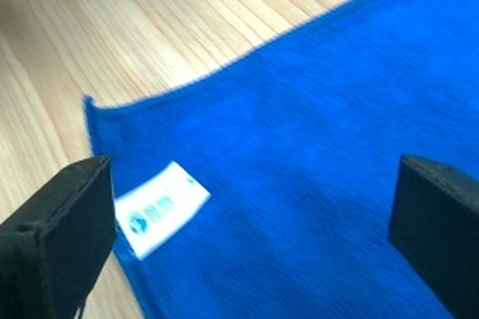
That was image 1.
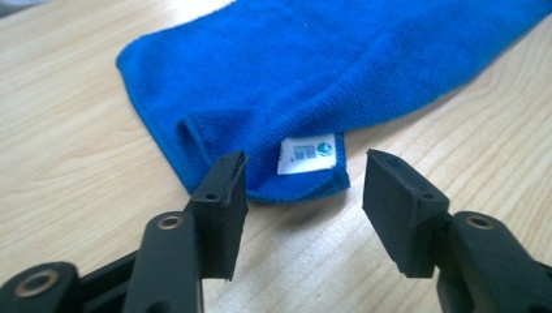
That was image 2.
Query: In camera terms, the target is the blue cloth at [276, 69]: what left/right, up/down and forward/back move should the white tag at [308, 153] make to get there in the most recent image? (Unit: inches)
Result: left 0.7 inches, then up 2.3 inches, then forward 1.8 inches
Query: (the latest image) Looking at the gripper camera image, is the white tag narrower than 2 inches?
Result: yes
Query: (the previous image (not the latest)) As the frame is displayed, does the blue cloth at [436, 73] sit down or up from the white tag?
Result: up
